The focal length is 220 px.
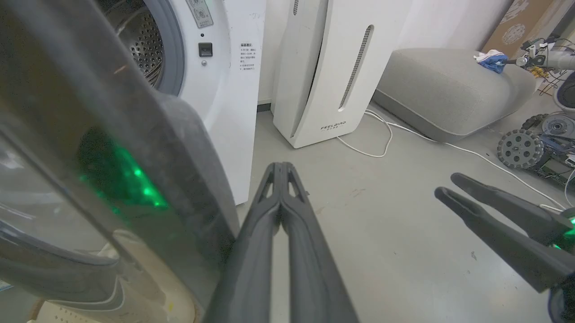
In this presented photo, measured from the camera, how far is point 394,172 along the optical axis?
0.934 m

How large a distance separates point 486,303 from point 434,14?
1.480m

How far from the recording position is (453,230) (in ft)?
2.440

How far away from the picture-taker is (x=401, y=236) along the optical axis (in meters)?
0.702

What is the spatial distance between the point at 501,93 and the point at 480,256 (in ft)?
2.922

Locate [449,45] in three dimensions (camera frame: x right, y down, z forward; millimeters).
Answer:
(1211, -809, 1544)

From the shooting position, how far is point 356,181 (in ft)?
2.812

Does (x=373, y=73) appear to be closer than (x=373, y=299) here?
No

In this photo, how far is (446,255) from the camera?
0.669 metres

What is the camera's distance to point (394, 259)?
0.637 m

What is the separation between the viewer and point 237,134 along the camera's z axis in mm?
475

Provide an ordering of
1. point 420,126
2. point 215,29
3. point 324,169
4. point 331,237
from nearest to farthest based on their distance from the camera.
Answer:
1. point 215,29
2. point 331,237
3. point 324,169
4. point 420,126

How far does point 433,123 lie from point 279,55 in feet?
2.753

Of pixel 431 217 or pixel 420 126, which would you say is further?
pixel 420 126

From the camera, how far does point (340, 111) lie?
2.737ft

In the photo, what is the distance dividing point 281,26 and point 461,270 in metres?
1.038

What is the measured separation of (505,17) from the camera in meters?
1.635

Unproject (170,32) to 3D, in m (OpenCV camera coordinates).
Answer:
(-0.167, -0.181, 0.315)

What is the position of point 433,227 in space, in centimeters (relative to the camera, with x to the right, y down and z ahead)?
(51.6, 25.1, 74.4)

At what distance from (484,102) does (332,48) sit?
834mm

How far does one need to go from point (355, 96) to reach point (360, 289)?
2.046 feet

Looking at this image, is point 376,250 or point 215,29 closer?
point 215,29

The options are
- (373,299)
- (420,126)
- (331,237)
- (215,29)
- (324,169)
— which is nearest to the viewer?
(215,29)
